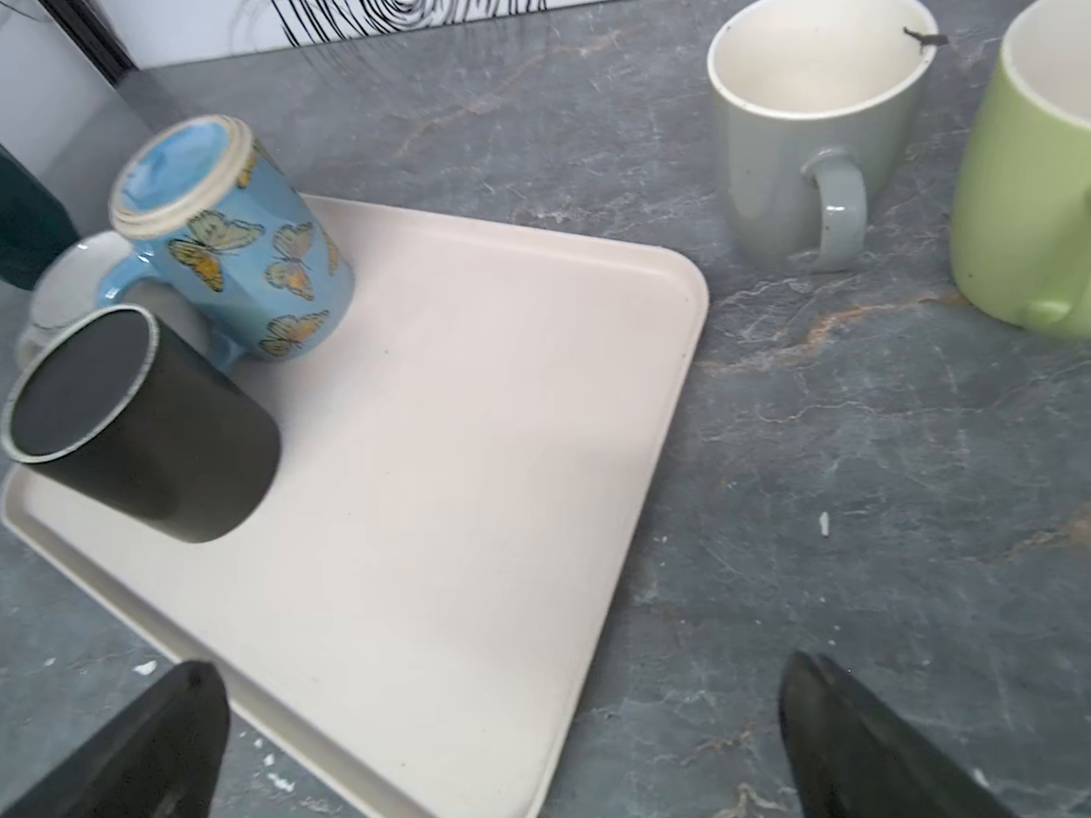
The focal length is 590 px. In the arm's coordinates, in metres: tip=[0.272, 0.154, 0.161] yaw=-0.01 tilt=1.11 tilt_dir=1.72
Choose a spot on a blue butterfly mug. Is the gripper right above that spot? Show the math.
Blue butterfly mug: at (213, 218)
Going straight down, the gripper lands at: (621, 748)
Offset right in the picture ≈ -0.161 m
Offset up in the picture ≈ 0.206 m
Picture right, in the arm's axes = (cos(yaw), sin(yaw)) = (cos(-0.01), sin(-0.01)) = (1.000, -0.010)
Picture up, in the arm's axes = (-sin(yaw), cos(yaw)) = (0.010, 1.000)
Move = offset right * picture right + offset up * picture up = -0.161 * (1.000, -0.010) + 0.206 * (0.010, 1.000) = (-0.159, 0.208) m
New position = tip + move = (0.272, 0.154) + (-0.159, 0.208) = (0.113, 0.362) m
Length of the move = sqrt((-0.159)^2 + 0.208^2) = 0.262 m
Lined up (within 0.02 m)? 0.262 >= 0.02, so no
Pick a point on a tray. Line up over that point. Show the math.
Tray: at (393, 614)
Going straight down, the gripper lands at: (621, 748)
Offset right in the picture ≈ -0.095 m
Offset up in the picture ≈ 0.050 m
Picture right, in the arm's axes = (cos(yaw), sin(yaw)) = (cos(-0.01), sin(-0.01)) = (1.000, -0.010)
Picture up, in the arm's axes = (-sin(yaw), cos(yaw)) = (0.010, 1.000)
Move = offset right * picture right + offset up * picture up = -0.095 * (1.000, -0.010) + 0.050 * (0.010, 1.000) = (-0.095, 0.051) m
New position = tip + move = (0.272, 0.154) + (-0.095, 0.051) = (0.177, 0.205) m
Length of the move = sqrt((-0.095)^2 + 0.051^2) = 0.108 m
Lined up to begin with (within 0.02 m)? 0.108 >= 0.02, so no
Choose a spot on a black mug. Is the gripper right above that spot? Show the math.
Black mug: at (126, 418)
Going straight down, the gripper lands at: (621, 748)
Offset right in the picture ≈ -0.183 m
Offset up in the picture ≈ 0.110 m
Picture right, in the arm's axes = (cos(yaw), sin(yaw)) = (cos(-0.01), sin(-0.01)) = (1.000, -0.010)
Picture up, in the arm's axes = (-sin(yaw), cos(yaw)) = (0.010, 1.000)
Move = offset right * picture right + offset up * picture up = -0.183 * (1.000, -0.010) + 0.110 * (0.010, 1.000) = (-0.182, 0.112) m
New position = tip + move = (0.272, 0.154) + (-0.182, 0.112) = (0.090, 0.266) m
Length of the move = sqrt((-0.182)^2 + 0.112^2) = 0.214 m
Lined up (within 0.02 m)? 0.214 >= 0.02, so no
